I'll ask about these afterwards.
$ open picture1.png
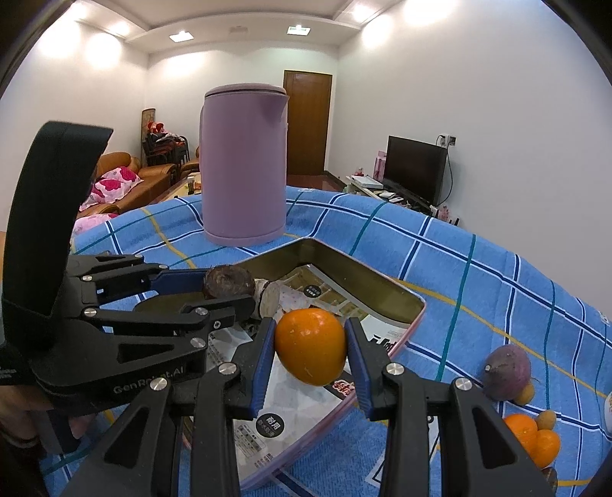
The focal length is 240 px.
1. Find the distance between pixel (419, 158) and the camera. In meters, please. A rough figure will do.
Pixel (419, 158) sits about 1.55 meters away.
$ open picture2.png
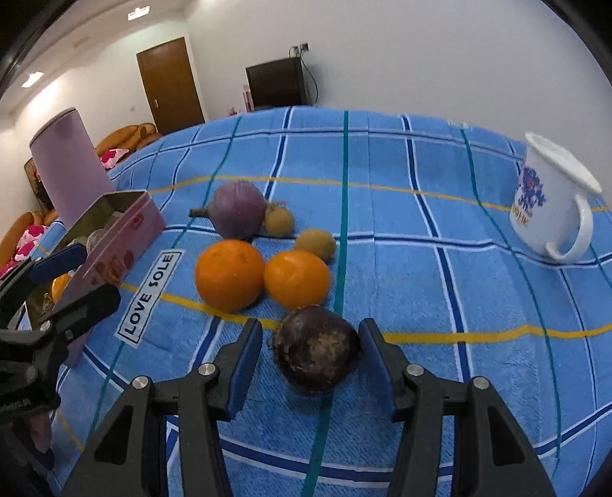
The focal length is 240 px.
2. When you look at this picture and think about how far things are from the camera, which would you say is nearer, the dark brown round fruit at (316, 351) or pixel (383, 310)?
The dark brown round fruit at (316, 351) is closer to the camera.
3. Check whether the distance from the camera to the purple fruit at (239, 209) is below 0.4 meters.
yes
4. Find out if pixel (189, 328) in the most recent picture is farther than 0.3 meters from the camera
no
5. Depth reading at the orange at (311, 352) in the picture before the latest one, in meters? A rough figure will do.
It's 0.10 meters away.
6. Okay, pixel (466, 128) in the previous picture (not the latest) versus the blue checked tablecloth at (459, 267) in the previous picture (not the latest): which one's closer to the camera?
Closer: the blue checked tablecloth at (459, 267) in the previous picture (not the latest)
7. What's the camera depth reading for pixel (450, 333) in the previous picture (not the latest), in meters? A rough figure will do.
0.20 meters from the camera.
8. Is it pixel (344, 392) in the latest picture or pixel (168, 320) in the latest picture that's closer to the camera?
The closer one is pixel (344, 392) in the latest picture.
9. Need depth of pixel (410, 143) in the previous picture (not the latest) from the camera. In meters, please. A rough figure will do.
About 1.61 meters.
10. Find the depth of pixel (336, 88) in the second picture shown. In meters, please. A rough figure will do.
The depth is 1.22 meters.
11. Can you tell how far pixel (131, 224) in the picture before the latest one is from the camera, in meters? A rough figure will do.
0.31 meters.
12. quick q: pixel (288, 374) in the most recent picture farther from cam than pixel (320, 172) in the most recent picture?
no
